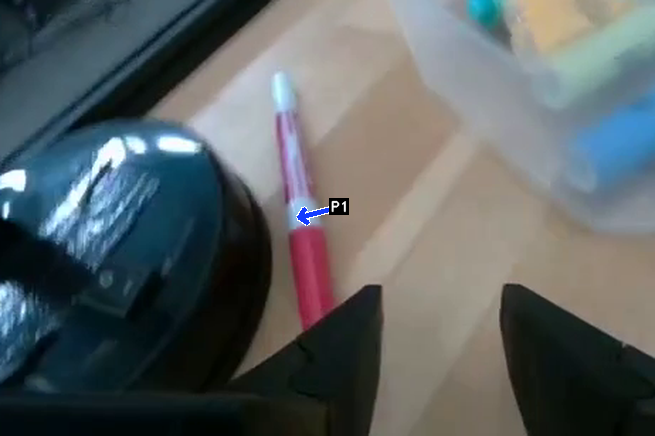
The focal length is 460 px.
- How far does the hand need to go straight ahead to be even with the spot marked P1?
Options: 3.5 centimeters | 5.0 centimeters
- 5.0 centimeters
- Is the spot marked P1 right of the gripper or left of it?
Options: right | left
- left
